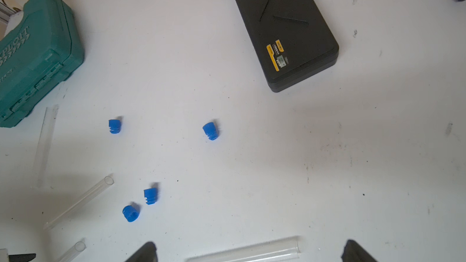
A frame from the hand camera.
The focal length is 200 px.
Q1. If a person has spotted the blue stopper @ [210, 129], is looking leftward in the picture the right advice for finding the tube @ [282, 249]?
A1. no

Q2. Which side of the blue stopper @ [210, 129] is the midpoint between the tube @ [282, 249] and the blue stopper @ [210, 129], left or right?
A2. right

